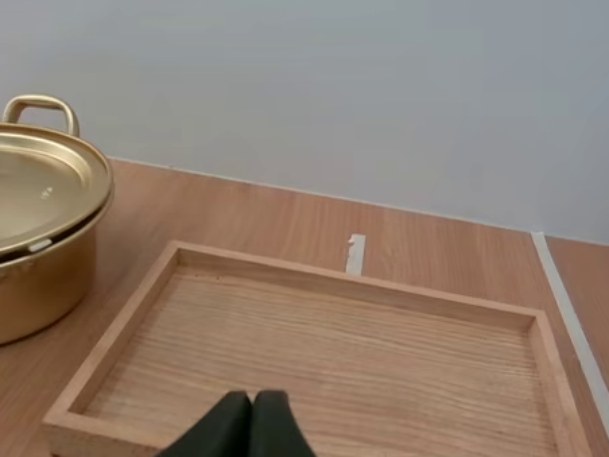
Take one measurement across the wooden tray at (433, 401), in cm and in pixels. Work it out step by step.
Physical size ≈ 25.9 cm
Edges: (96, 347), (586, 444)
Apparent size = sqrt((586 - 96)^2 + (444 - 347)^2) = 500 px
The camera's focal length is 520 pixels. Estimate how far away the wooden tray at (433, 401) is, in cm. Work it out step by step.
Depth = focal length * physical size / apparent size = 520 * 25.9 / 500 = 26.9 cm
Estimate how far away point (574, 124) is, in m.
0.43
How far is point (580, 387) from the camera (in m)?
0.33
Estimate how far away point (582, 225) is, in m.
0.48
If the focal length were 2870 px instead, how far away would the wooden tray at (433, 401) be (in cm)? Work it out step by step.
Depth = focal length * physical size / apparent size = 2870 * 25.9 / 500 = 148.7 cm
